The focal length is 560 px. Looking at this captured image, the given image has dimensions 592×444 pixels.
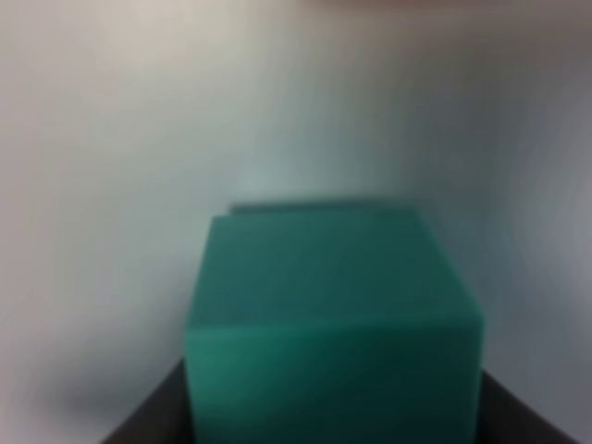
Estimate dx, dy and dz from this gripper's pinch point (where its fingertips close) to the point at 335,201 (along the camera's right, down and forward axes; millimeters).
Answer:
(6, -35, 11)

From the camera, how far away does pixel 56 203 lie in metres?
0.130

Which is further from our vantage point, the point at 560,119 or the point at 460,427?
the point at 560,119

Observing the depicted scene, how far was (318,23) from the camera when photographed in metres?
0.118

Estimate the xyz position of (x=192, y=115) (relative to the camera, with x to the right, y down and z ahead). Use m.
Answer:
(-0.023, -0.024, 0.124)

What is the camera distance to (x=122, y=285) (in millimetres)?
138

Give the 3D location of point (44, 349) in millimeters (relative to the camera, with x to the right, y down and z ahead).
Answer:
(-64, 32, 143)

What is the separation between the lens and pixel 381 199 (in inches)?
5.19

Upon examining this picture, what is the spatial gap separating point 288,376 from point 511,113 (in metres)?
0.078

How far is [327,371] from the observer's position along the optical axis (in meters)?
0.089

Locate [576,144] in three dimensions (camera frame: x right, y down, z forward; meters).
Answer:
(0.063, -0.018, 0.128)

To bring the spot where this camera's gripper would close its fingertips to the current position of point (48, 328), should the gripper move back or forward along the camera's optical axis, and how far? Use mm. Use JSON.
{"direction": "forward", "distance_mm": 21}

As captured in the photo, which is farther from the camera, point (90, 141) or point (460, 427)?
point (90, 141)

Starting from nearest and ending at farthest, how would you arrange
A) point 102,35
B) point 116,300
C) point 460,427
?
point 460,427, point 102,35, point 116,300

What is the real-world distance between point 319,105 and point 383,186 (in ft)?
0.079

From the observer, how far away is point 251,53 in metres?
0.120

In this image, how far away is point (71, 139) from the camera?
0.125 m

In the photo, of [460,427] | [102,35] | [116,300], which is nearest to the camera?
[460,427]

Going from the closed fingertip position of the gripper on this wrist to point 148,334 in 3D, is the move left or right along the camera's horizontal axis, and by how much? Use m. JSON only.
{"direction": "left", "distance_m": 0.040}

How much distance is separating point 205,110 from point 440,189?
57 millimetres

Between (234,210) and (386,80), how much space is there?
0.045 meters

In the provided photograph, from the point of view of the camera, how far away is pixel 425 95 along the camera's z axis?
0.124m

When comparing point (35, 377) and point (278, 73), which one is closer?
point (278, 73)

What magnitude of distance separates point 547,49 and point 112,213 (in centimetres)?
10.3

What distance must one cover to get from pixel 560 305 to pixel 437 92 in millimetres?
63

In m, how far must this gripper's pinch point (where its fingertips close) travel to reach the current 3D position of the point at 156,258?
0.045

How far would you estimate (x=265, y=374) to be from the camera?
0.089 m
